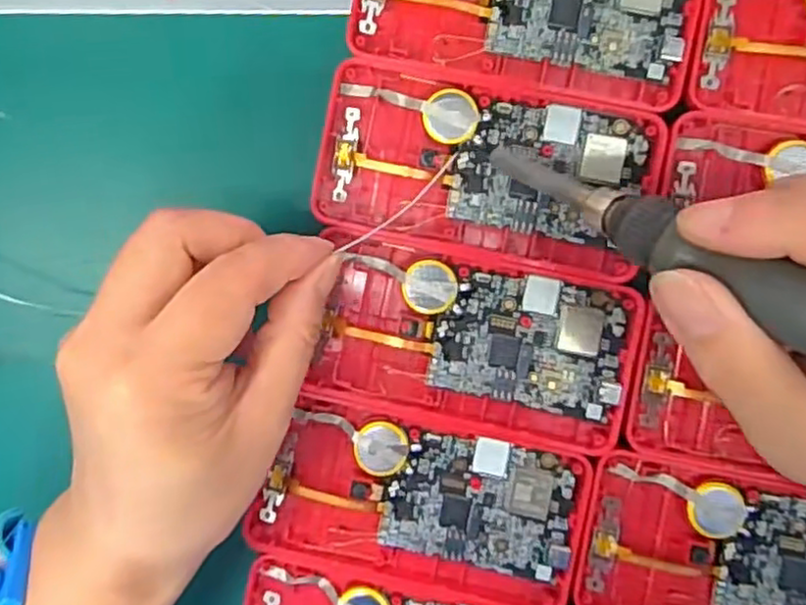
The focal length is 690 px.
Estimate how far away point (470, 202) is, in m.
0.25
